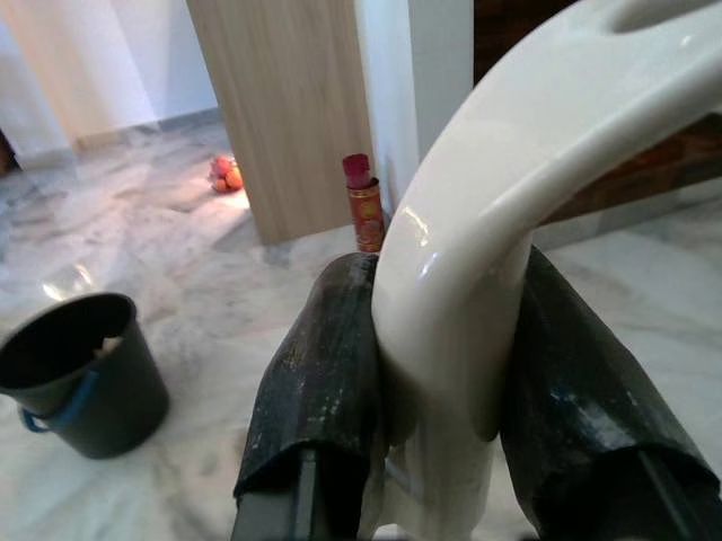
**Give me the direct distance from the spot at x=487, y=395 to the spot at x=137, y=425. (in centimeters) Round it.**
~107 centimeters

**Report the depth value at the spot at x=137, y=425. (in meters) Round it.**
~0.96 meters

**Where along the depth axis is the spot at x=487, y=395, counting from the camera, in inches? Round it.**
~3 inches

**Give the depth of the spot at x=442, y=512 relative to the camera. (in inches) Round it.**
~3 inches

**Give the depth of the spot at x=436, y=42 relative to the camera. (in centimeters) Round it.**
~96 centimeters

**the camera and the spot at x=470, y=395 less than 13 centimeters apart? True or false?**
true

